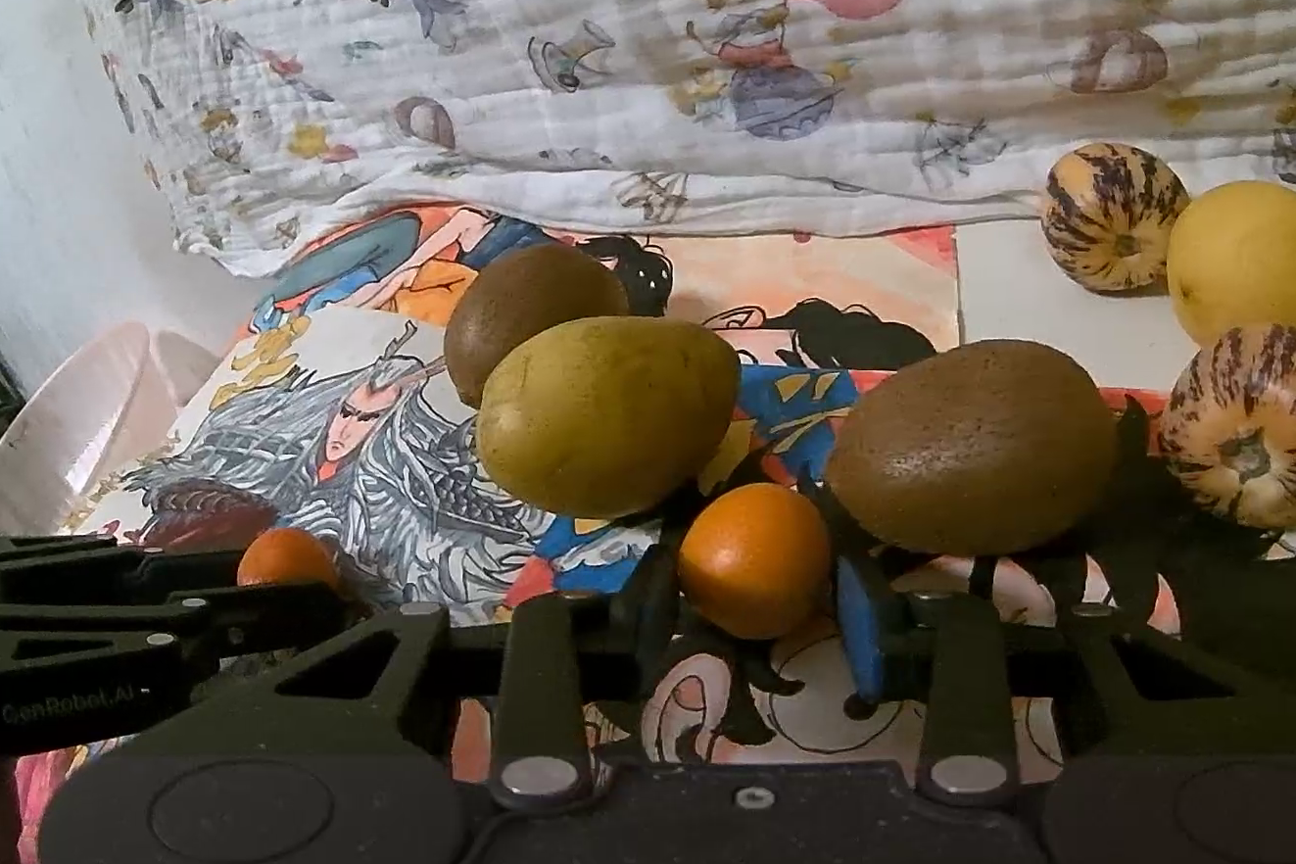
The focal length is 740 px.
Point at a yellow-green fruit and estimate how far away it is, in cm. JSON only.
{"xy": [598, 417], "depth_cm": 17.3}
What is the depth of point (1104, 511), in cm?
16.5
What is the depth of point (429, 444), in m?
0.235
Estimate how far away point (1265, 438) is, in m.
0.133
